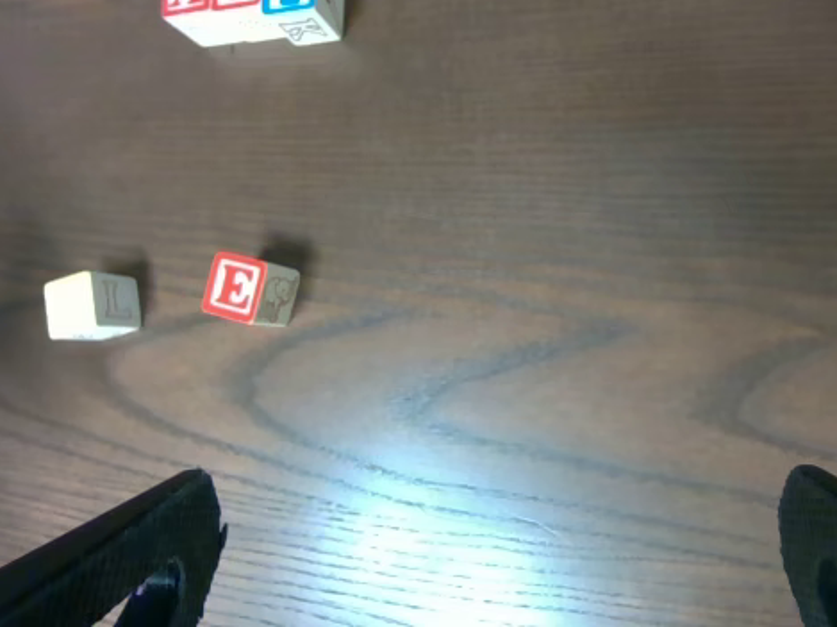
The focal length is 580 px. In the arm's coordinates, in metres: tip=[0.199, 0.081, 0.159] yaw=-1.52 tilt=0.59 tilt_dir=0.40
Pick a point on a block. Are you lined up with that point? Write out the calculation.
Block: pixel (93, 313)
Spot straight below the gripper: (578, 427)
Gap right in the picture ≈ -0.240 m
Gap up in the picture ≈ 0.053 m
Picture right, in the arm's axes = (cos(yaw), sin(yaw)) = (cos(-1.52), sin(-1.52)) = (0.051, -0.999)
Picture up, in the arm's axes = (-sin(yaw), cos(yaw)) = (0.999, 0.051)
Move = gap right * picture right + gap up * picture up = -0.240 * (0.051, -0.999) + 0.053 * (0.999, 0.051) = (0.041, 0.242) m
Goal = tip + move = (0.199, 0.081) + (0.041, 0.242) = (0.240, 0.323) m
Length of the move = sqrt(0.041^2 + 0.242^2) = 0.245 m
Lined up (within 0.02 m)? 0.245 >= 0.02, so no
